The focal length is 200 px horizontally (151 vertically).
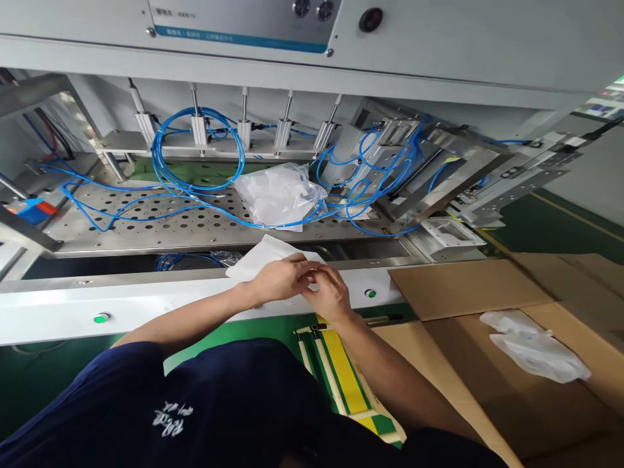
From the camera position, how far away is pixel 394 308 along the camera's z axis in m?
1.47

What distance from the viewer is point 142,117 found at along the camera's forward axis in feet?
1.60

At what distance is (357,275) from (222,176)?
69.7cm

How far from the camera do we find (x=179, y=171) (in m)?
0.71

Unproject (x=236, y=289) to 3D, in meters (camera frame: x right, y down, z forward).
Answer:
(-0.128, 0.126, 0.327)

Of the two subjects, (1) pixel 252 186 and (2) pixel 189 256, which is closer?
(1) pixel 252 186

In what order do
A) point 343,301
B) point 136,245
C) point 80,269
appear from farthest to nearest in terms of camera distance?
point 80,269
point 136,245
point 343,301

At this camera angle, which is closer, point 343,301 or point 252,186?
point 343,301

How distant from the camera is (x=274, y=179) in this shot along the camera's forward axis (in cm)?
68.7

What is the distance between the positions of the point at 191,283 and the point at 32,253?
0.46 m

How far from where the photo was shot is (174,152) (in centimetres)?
87.0

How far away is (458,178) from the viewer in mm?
602

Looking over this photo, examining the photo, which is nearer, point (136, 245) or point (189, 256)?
point (136, 245)

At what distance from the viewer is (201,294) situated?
0.46 m

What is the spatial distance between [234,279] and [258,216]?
0.28m

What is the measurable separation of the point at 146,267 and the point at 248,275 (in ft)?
2.27

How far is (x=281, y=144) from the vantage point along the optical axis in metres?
0.72

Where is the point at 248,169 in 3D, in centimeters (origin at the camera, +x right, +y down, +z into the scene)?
(-32.0, -43.7, 99.0)

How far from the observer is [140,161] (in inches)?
25.77

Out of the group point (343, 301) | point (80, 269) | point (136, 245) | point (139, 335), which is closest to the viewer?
point (139, 335)

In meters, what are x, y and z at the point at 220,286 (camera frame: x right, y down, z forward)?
(-0.216, 0.168, 0.453)

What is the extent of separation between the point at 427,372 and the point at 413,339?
0.08m

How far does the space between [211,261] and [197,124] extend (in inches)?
27.60
